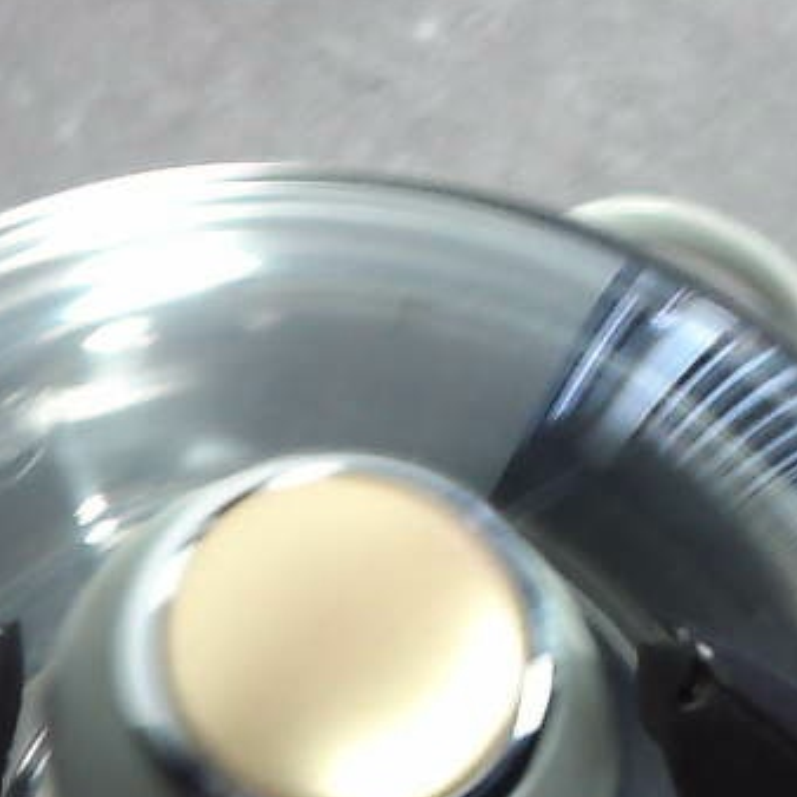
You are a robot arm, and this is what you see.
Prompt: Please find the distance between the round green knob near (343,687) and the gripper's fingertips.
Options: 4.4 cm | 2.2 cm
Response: 2.2 cm

